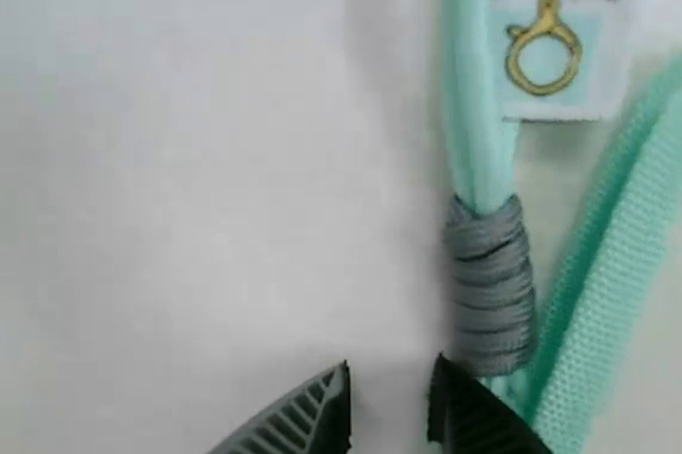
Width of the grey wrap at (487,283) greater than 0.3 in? Yes.
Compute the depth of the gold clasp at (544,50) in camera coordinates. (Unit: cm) It's roughly 11.5 cm from the lens.
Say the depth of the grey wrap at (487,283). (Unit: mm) Around 127 mm.
